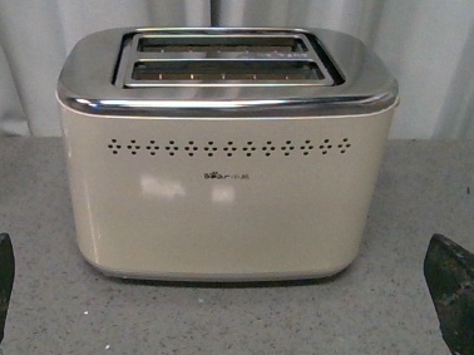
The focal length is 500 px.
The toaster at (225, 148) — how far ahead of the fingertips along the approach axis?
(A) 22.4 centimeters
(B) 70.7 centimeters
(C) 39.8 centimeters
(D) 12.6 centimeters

A

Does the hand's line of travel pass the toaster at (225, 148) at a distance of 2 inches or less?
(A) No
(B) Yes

A

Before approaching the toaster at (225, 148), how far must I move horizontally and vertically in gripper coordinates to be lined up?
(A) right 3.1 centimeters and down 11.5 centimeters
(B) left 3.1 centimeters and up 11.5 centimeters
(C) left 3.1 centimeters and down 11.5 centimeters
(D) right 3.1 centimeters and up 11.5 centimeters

A

